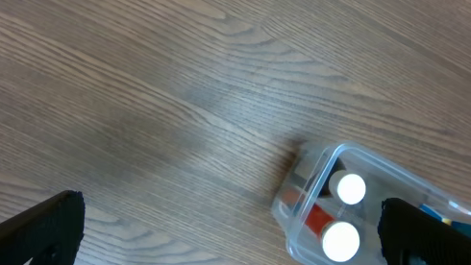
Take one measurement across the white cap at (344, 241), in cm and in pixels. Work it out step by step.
Physical size ≈ 3.5 cm
Opposite edges: (321, 241), (359, 241)
Size in the image = 359 - 321 = 38 px
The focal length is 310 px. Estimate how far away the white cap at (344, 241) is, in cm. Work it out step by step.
Distance from the camera = focal length · physical size / size in the image = 310 · 3.5 / 38 = 28.6 cm
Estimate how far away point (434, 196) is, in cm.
44.1
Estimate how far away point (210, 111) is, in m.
0.393
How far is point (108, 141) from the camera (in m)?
0.370
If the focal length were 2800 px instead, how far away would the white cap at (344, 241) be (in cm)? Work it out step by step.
Distance from the camera = focal length · physical size / size in the image = 2800 · 3.5 / 38 = 257.9 cm
